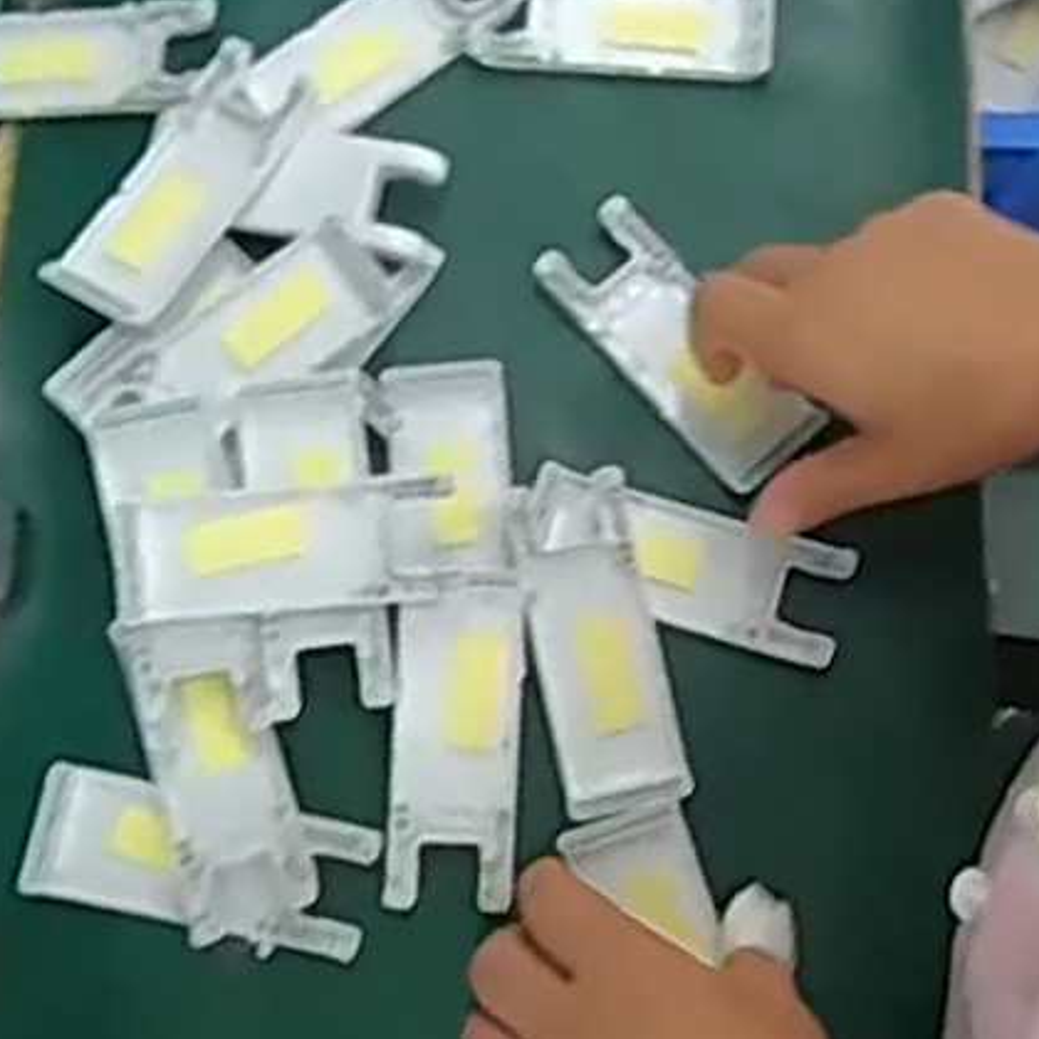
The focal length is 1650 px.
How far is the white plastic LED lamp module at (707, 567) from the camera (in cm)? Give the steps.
Opposite edges: (521, 532), (833, 639)
Physical span ~ 10.7 cm
Span in the image = sqrt((833 - 521)**2 + (639 - 532)**2) = 330 px
Depth = focal length * physical span / span in the image = 1650 * 10.7 / 330 = 53.5 cm
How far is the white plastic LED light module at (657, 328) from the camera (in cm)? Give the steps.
Opposite edges: (542, 254), (758, 491)
Physical span ~ 10.8 cm
Span in the image = sqrt((758 - 542)**2 + (491 - 254)**2) = 321 px
Depth = focal length * physical span / span in the image = 1650 * 10.8 / 321 = 55.5 cm
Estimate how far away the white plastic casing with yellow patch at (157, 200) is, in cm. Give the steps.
Opposite edges: (249, 56), (65, 297)
Physical span ~ 10.1 cm
Span in the image = sqrt((249 - 65)**2 + (297 - 56)**2) = 303 px
Depth = focal length * physical span / span in the image = 1650 * 10.1 / 303 = 55.0 cm
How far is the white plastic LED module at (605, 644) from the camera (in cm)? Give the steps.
Opposite edges: (552, 463), (632, 808)
Physical span ~ 11.2 cm
Span in the image = sqrt((632 - 552)**2 + (808 - 463)**2) = 354 px
Depth = focal length * physical span / span in the image = 1650 * 11.2 / 354 = 52.2 cm
